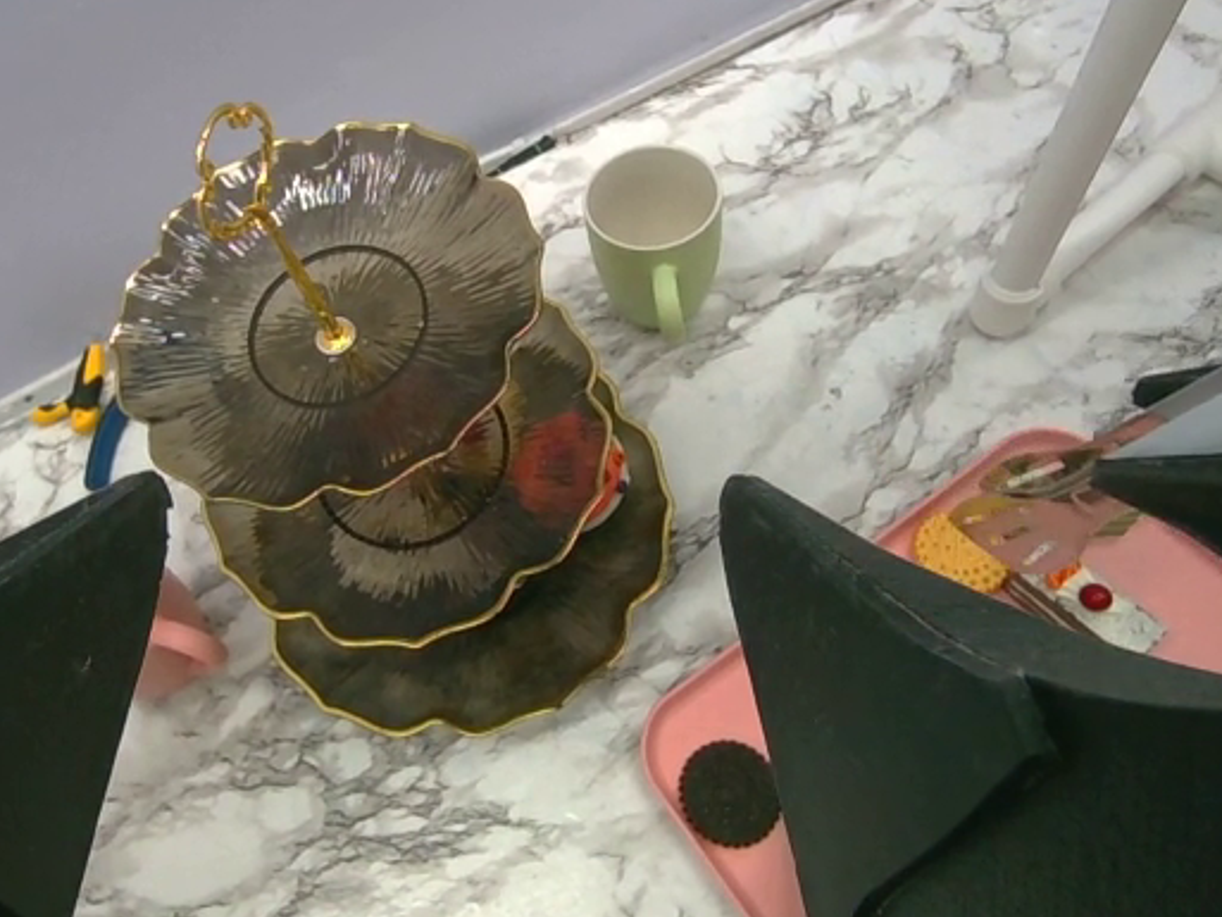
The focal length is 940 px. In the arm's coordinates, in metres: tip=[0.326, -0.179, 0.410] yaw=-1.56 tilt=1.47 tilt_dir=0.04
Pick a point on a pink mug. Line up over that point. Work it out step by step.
Pink mug: pixel (186, 651)
Where the gripper would land: (617, 837)
Gap right in the picture ≈ -0.209 m
Gap up in the picture ≈ 0.081 m
Picture right, in the arm's axes = (cos(yaw), sin(yaw)) = (cos(-1.56), sin(-1.56)) = (0.011, -1.000)
Picture up, in the arm's axes = (-sin(yaw), cos(yaw)) = (1.000, 0.011)
Move = gap right × picture right + gap up × picture up = -0.209 × (0.011, -1.000) + 0.081 × (1.000, 0.011) = (0.079, 0.210) m
Target = tip + move = (0.326, -0.179) + (0.079, 0.210) = (0.405, 0.031) m
Distance to move = √(0.079² + 0.210²) = 0.224 m
Lined up already (within 0.02 m)? 0.224 ≥ 0.02, so no
